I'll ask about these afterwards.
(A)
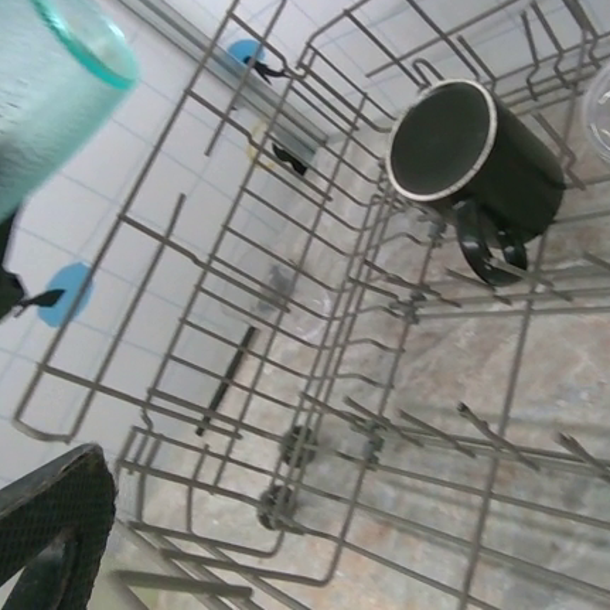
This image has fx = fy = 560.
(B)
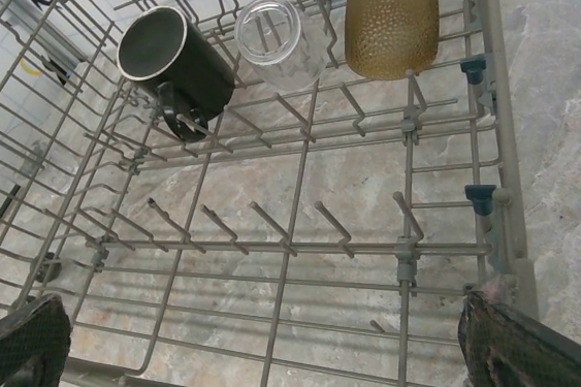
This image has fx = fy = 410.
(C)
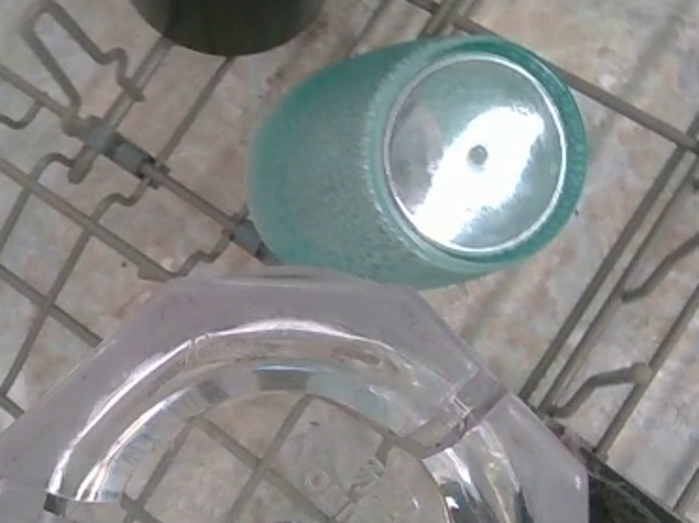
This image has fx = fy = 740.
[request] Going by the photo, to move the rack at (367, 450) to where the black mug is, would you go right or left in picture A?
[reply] right
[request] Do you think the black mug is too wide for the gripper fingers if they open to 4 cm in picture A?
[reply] yes
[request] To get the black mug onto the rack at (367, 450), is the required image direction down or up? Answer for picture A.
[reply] down
